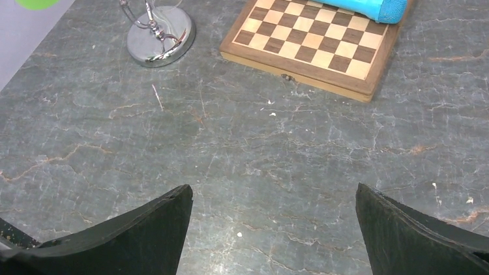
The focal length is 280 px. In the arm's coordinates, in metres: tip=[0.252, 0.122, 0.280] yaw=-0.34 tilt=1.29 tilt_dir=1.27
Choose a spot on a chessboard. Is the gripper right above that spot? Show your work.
Chessboard: pixel (306, 40)
Spot straight below the gripper: (306, 242)
Error right in the image ≈ 0.018 m
Error up in the image ≈ 0.336 m
Image right, in the arm's axes = (cos(yaw), sin(yaw)) = (cos(-0.34), sin(-0.34)) = (0.943, -0.333)
Image up, in the arm's axes = (-sin(yaw), cos(yaw)) = (0.333, 0.943)
Move = error right × image right + error up × image up = 0.018 × (0.943, -0.333) + 0.336 × (0.333, 0.943) = (0.129, 0.311) m
Target = tip + move = (0.252, 0.122) + (0.129, 0.311) = (0.381, 0.433) m
Length of the move = √(0.129² + 0.311²) = 0.337 m
Lined up (within 0.02 m)? 0.337 ≥ 0.02, so no
